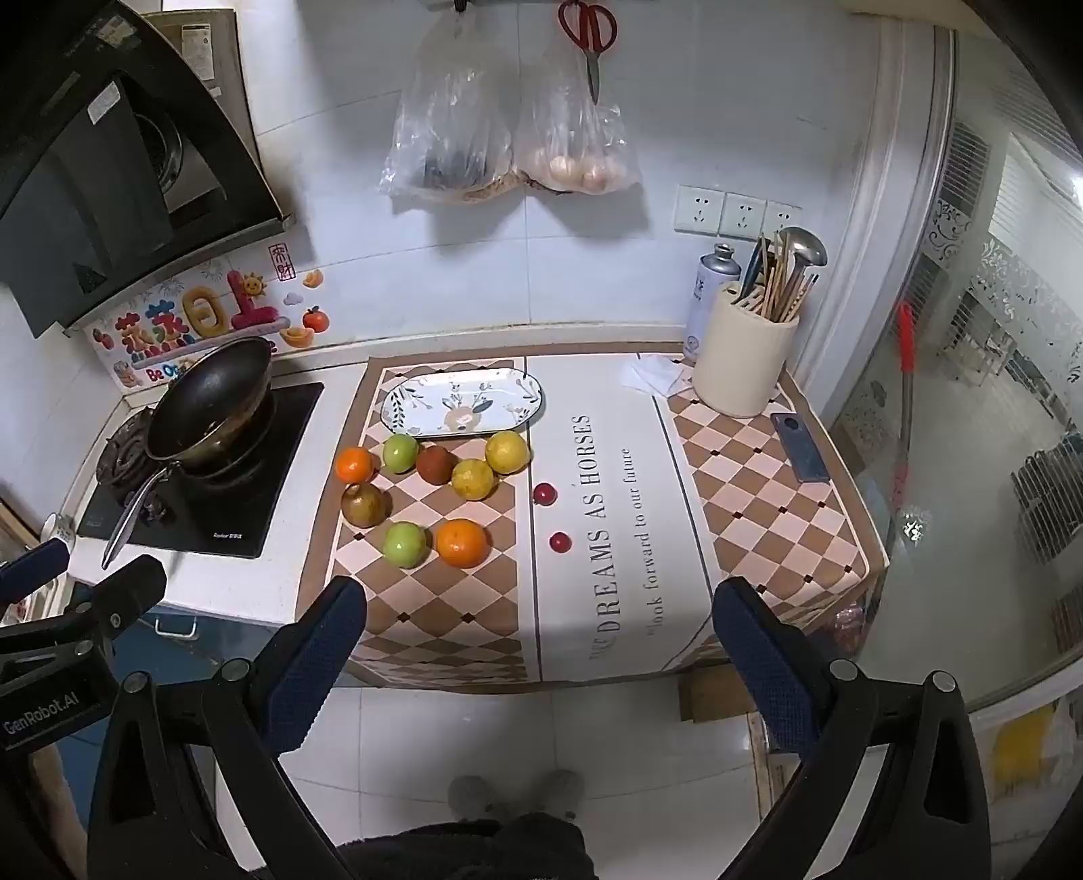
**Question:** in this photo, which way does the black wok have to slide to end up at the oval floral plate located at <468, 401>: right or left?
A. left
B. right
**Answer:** B

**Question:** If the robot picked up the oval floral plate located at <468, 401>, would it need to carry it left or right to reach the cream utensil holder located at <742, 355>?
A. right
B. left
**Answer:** A

